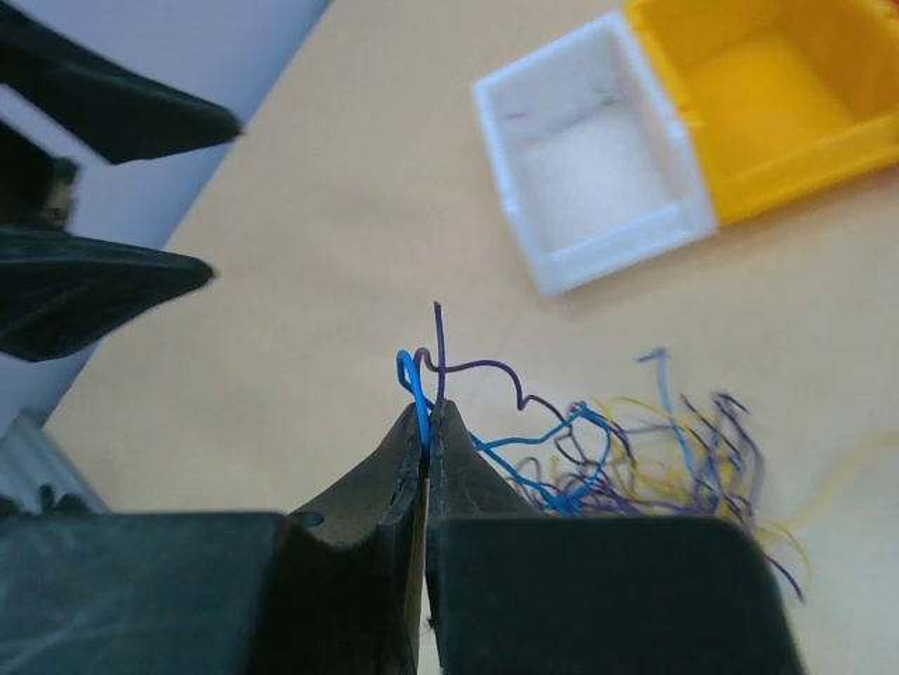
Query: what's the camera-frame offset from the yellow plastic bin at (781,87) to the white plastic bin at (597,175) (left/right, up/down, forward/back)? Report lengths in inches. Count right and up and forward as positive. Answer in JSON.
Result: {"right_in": -4.9, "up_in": -2.1, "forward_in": 1.6}
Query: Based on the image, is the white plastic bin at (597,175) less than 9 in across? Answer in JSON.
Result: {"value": true}
